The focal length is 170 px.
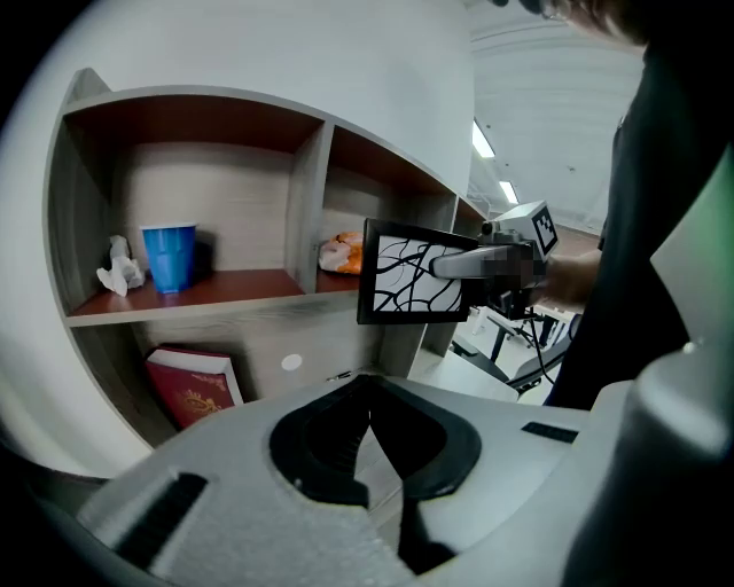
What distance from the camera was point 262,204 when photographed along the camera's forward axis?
0.243 meters

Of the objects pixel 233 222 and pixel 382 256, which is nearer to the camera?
pixel 382 256

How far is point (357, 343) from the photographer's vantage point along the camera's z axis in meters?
0.504

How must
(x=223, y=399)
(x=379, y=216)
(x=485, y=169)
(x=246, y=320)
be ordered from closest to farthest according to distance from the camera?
(x=223, y=399) < (x=246, y=320) < (x=379, y=216) < (x=485, y=169)

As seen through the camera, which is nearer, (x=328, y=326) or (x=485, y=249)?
(x=485, y=249)

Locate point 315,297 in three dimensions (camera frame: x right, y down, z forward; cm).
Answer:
(-6.5, 0.8, 21.6)

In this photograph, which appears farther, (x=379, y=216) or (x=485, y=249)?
(x=379, y=216)

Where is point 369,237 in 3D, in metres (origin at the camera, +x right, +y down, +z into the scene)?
(0.003, -0.054, 0.171)

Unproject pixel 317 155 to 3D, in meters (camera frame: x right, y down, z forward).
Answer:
(-0.056, -0.153, 0.160)

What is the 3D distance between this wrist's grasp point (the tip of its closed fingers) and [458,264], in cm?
14.3

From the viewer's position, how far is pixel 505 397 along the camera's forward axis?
18.57 inches

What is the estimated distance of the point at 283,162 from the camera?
0.772ft

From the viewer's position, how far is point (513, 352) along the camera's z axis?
1974 mm

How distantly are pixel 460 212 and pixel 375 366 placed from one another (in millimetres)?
585

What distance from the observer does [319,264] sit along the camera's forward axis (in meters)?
0.328

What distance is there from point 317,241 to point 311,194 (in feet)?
0.180

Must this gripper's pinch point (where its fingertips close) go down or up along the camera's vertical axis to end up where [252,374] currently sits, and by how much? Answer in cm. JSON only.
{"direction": "down", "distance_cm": 13.6}

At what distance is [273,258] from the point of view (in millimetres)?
285

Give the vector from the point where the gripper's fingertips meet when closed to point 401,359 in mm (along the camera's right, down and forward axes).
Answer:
(101, 161, 405)

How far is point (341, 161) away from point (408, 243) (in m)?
0.217

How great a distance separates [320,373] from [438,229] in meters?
0.490

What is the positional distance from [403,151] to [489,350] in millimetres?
2633

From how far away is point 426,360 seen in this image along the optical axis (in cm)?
64.3

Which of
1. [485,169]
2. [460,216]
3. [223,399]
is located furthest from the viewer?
[485,169]

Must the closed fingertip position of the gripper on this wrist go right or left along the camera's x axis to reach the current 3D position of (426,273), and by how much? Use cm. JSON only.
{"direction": "right", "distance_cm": 6.1}

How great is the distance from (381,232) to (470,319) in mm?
3333

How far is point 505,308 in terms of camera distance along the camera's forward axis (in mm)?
197
